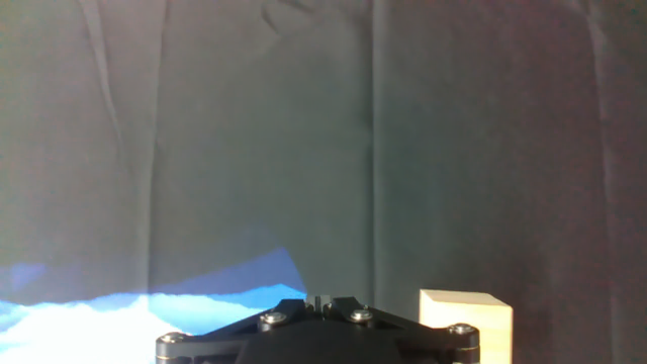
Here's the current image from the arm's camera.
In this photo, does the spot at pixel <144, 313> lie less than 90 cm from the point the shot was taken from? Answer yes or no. Yes
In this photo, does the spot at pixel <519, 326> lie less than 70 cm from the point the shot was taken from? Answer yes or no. Yes
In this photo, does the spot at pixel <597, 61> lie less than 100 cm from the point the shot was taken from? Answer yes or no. Yes
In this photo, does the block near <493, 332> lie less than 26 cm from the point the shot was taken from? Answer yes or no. No
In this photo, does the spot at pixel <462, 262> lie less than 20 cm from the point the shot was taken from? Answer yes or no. No
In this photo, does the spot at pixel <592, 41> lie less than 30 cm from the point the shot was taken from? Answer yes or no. No
